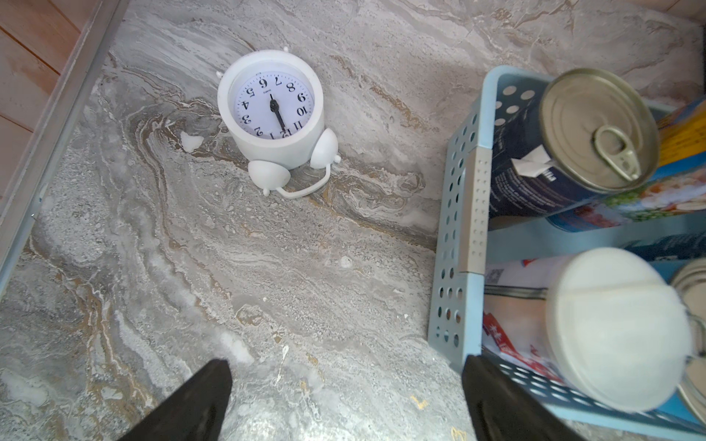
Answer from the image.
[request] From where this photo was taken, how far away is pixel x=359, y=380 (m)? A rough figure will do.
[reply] About 0.21 metres.
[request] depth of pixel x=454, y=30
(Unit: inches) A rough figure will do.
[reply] About 11 inches.
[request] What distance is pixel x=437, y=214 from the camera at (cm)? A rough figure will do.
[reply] About 24 centimetres.
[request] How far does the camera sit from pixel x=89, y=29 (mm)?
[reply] About 244 millimetres.
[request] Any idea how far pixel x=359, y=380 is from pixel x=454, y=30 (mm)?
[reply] About 358 millimetres.
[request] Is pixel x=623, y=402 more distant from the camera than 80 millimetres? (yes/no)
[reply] Yes.
